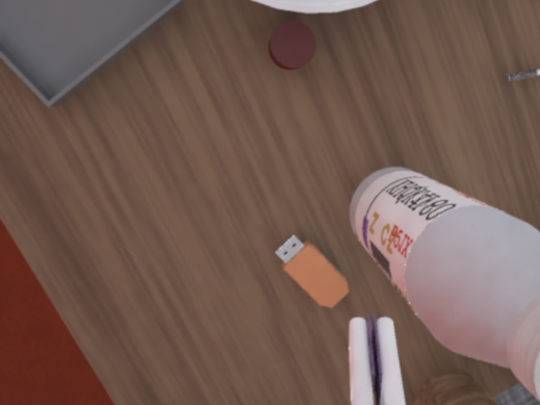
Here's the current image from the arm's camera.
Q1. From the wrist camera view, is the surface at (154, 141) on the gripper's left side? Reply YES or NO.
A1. YES

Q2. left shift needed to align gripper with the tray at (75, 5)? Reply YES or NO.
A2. YES

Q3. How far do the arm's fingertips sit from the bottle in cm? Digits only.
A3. 4.0

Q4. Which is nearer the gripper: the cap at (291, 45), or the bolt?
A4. cap

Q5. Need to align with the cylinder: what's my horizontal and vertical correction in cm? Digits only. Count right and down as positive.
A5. [6.2, 14.4]

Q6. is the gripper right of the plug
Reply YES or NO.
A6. YES

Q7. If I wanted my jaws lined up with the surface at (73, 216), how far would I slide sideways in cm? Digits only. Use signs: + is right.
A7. -14.3

